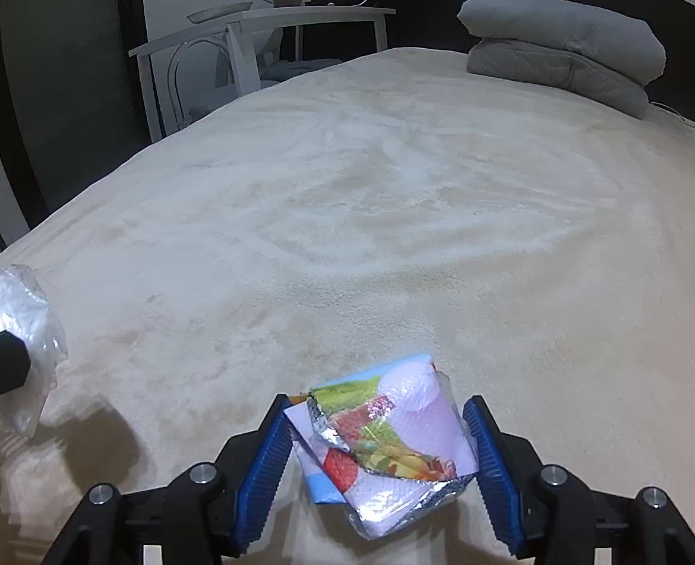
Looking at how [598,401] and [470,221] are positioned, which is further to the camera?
[470,221]

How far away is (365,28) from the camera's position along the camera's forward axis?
1.437 meters

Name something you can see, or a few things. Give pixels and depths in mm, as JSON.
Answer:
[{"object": "crushed printed wrapper", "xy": [387, 444], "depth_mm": 88}]

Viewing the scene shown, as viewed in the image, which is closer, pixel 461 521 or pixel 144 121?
pixel 461 521

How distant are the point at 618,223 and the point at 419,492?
31.7cm

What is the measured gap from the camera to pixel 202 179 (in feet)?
1.287

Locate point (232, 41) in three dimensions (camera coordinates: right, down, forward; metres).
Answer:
(-0.318, -0.651, 0.788)

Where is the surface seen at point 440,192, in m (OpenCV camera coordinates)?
(0.082, -0.083, 0.316)

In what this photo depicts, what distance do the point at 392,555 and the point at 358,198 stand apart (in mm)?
270

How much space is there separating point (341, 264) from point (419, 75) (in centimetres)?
85.4

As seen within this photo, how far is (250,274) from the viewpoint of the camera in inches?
9.71

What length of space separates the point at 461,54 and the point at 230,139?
1.230 meters

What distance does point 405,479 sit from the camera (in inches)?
3.30

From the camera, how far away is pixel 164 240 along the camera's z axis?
298 millimetres

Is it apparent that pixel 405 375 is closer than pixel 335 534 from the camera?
Yes

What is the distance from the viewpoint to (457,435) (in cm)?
9.2

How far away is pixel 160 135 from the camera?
3.884 ft

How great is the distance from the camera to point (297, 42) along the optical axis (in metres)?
1.642
